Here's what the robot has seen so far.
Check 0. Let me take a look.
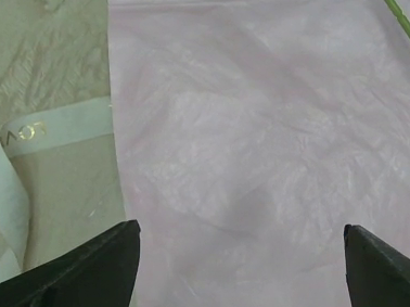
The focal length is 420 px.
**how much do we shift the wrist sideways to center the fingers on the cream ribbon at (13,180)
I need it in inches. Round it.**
6 inches left

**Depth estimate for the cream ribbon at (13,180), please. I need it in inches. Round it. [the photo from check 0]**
10 inches

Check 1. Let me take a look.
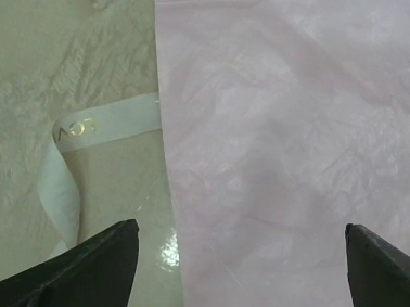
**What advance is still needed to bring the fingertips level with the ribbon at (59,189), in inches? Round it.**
3 inches

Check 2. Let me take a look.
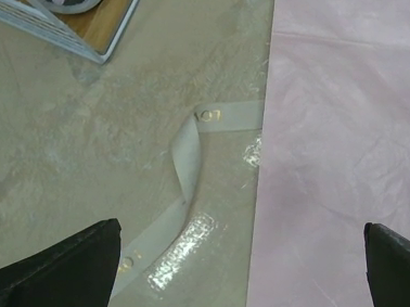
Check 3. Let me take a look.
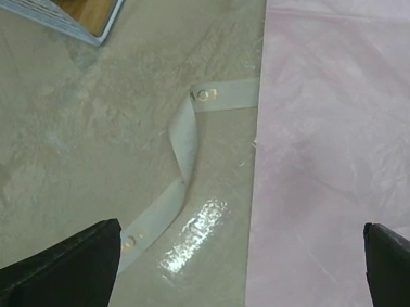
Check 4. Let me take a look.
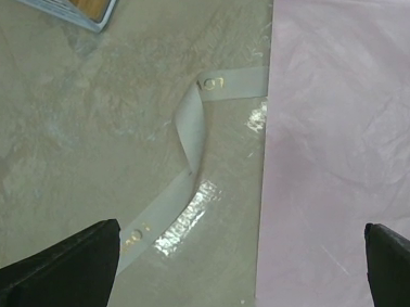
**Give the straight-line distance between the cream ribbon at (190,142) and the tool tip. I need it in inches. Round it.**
8 inches

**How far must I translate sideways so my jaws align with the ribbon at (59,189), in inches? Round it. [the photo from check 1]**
5 inches left

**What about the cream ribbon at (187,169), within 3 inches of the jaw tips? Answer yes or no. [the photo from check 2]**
no

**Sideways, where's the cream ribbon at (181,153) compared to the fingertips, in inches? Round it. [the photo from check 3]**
2 inches left

